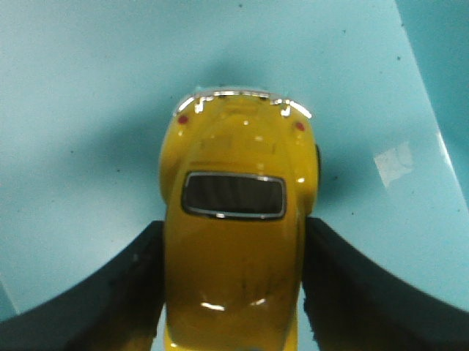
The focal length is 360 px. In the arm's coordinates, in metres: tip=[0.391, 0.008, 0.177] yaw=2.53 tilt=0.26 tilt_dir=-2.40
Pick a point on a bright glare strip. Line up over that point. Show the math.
Bright glare strip: pixel (215, 307)
Where the gripper would land: (233, 263)
Offset right in the picture ≈ -0.007 m
Offset up in the picture ≈ -0.002 m
Picture right, in the arm's axes = (cos(yaw), sin(yaw)) = (cos(2.53), sin(2.53)) = (-0.819, 0.574)
Picture up, in the arm's axes = (-sin(yaw), cos(yaw)) = (-0.574, -0.819)
Move = offset right · picture right + offset up · picture up = -0.007 · (-0.819, 0.574) + (-0.002) · (-0.574, -0.819) = (0.007, -0.002) m
Goal = tip + move = (0.391, 0.008) + (0.007, -0.002) = (0.398, 0.006) m
Distance to move = √(0.007² + (-0.002)²) = 0.007 m
Lined up before moving (within 0.02 m)? 0.007 < 0.02, so yes
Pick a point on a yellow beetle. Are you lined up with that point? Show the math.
Yellow beetle: pixel (239, 160)
Where the gripper would land: (233, 263)
Offset right in the picture ≈ -0.002 m
Offset up in the picture ≈ 0.035 m
Picture right, in the arm's axes = (cos(yaw), sin(yaw)) = (cos(2.53), sin(2.53)) = (-0.819, 0.574)
Picture up, in the arm's axes = (-sin(yaw), cos(yaw)) = (-0.574, -0.819)
Move = offset right · picture right + offset up · picture up = -0.002 · (-0.819, 0.574) + 0.035 · (-0.574, -0.819) = (-0.018, -0.030) m
Goal = tip + move = (0.391, 0.008) + (-0.018, -0.030) = (0.373, -0.022) m
Distance to move = √((-0.018)² + (-0.030)²) = 0.035 m
Lined up (within 0.02 m)? 0.035 ≥ 0.02, so no
